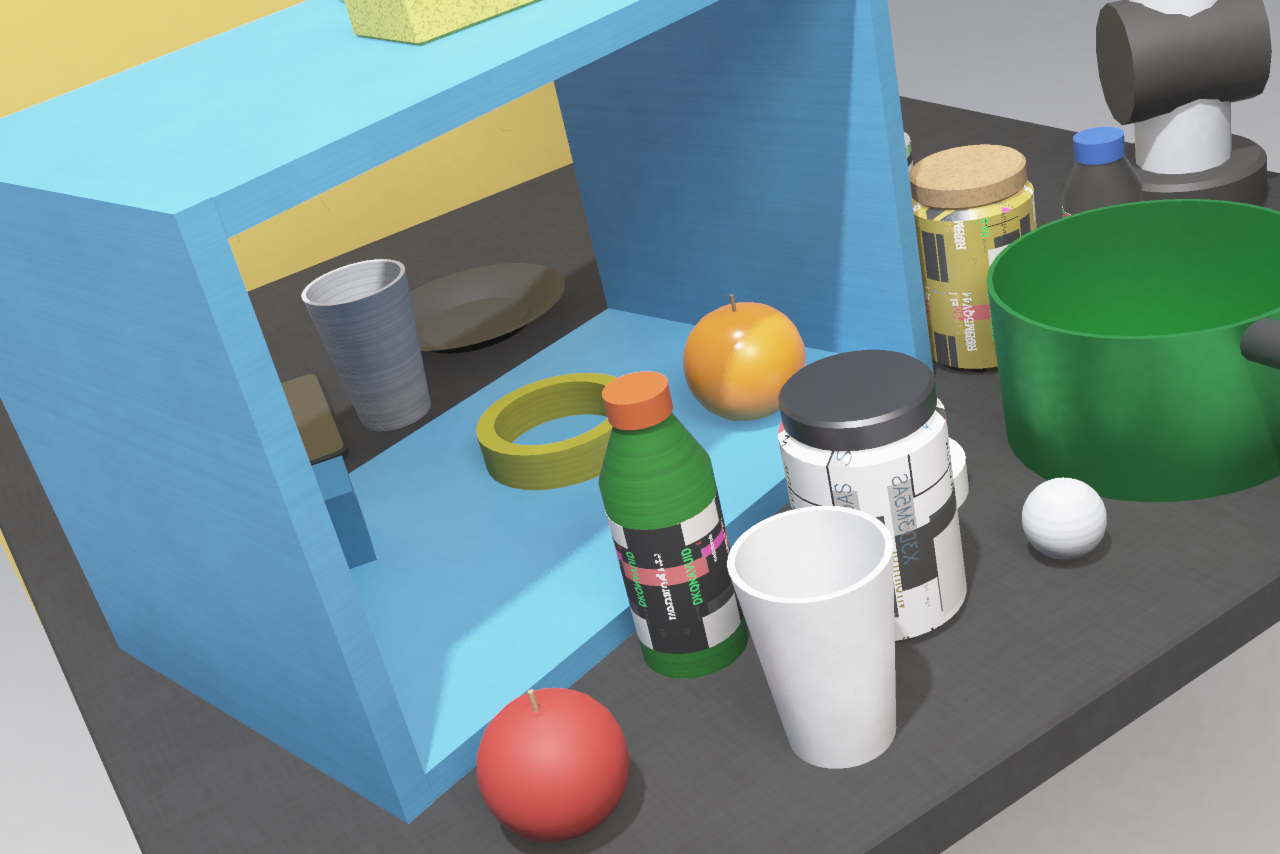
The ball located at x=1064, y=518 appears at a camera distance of 68.5 centimeters.
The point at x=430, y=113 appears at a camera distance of 57.6 centimeters.
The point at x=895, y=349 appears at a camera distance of 87.9 centimeters.
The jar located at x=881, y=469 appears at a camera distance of 62.8 centimeters.
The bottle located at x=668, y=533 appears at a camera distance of 64.9 centimeters.
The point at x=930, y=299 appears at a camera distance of 87.7 centimeters.
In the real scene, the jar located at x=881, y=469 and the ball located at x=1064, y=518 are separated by 11.5 centimeters, point to point.
